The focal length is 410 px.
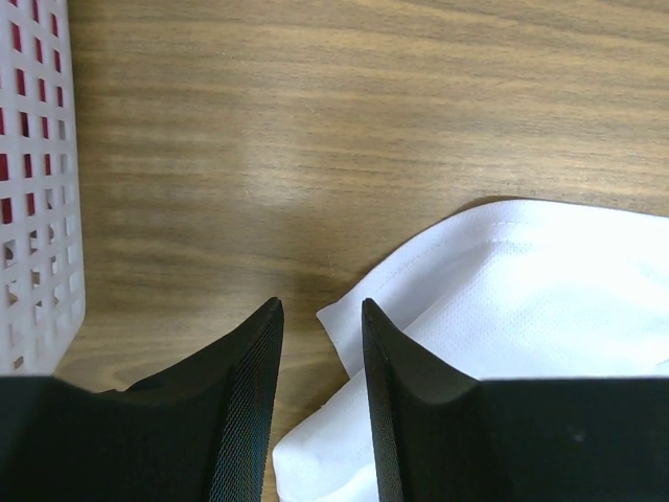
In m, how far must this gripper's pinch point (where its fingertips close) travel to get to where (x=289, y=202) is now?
0.044

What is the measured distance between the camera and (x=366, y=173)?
0.524 ft

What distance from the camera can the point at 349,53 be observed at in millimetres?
150

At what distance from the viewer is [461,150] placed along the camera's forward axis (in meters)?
0.158

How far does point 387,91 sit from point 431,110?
1.8 centimetres

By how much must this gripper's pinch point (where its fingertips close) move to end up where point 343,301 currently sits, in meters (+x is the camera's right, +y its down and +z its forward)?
(0.009, 0.000, 0.021)

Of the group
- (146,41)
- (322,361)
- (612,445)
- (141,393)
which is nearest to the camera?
(612,445)

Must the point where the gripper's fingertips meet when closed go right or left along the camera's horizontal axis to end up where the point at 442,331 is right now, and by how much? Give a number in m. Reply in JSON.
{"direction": "right", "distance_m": 0.046}

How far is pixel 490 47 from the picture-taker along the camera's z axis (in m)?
0.150

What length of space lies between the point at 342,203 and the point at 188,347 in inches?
3.54

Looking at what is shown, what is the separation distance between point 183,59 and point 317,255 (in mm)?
89

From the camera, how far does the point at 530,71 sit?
15.2 centimetres

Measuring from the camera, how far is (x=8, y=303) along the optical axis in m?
0.102

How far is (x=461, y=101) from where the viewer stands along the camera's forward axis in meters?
0.154

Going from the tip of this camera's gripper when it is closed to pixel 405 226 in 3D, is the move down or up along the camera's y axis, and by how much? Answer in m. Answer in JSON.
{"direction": "up", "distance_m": 0.031}

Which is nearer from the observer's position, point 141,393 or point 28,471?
point 28,471

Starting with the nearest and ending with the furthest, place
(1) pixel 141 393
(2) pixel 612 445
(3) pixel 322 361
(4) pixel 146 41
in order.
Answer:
(2) pixel 612 445 < (1) pixel 141 393 < (4) pixel 146 41 < (3) pixel 322 361

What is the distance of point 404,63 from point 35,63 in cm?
11.7

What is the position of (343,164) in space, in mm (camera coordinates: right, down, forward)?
(2, -35, 159)

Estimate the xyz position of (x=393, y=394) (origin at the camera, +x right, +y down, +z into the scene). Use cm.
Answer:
(0.9, 2.2, 6.5)

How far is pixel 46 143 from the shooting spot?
4.79 inches

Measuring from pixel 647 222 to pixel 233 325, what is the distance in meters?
0.174

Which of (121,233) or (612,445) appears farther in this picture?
(121,233)

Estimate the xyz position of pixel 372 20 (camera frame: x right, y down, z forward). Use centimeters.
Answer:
(1.3, -8.6, 14.8)

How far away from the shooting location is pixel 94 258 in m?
0.166

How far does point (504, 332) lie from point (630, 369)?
61mm

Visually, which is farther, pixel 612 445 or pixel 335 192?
pixel 335 192
